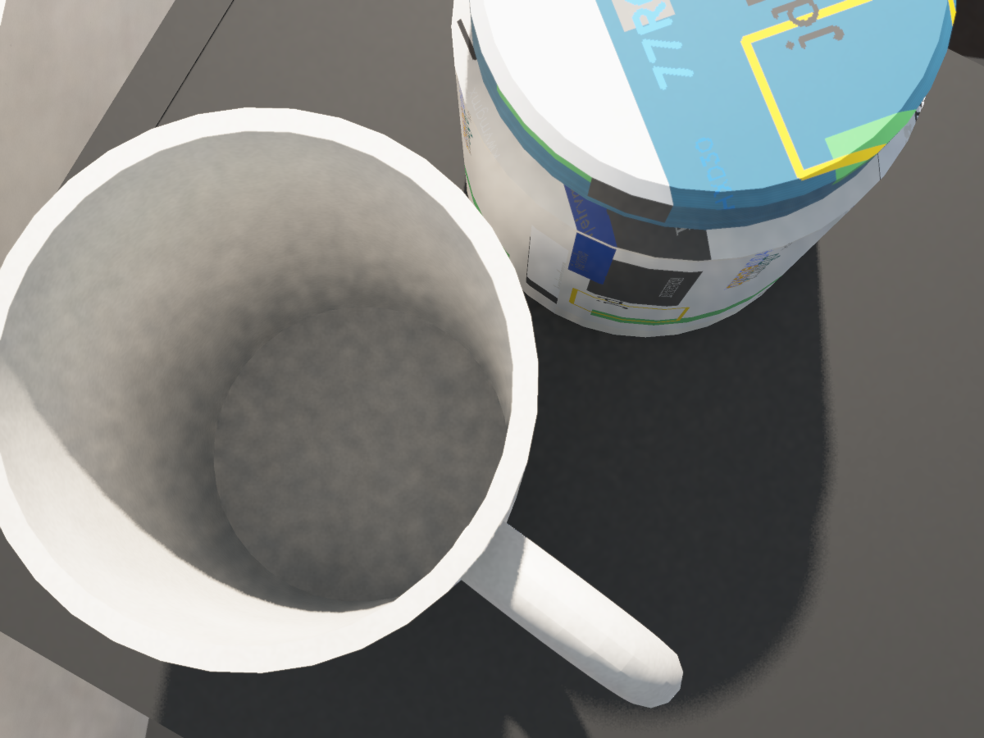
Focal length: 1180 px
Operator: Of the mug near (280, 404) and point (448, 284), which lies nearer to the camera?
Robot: point (448, 284)
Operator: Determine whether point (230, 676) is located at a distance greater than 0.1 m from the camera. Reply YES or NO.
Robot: YES
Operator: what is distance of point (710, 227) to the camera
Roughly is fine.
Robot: roughly 0.18 m
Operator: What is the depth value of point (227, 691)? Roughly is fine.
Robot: roughly 0.25 m
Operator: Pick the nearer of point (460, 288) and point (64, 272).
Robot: point (64, 272)
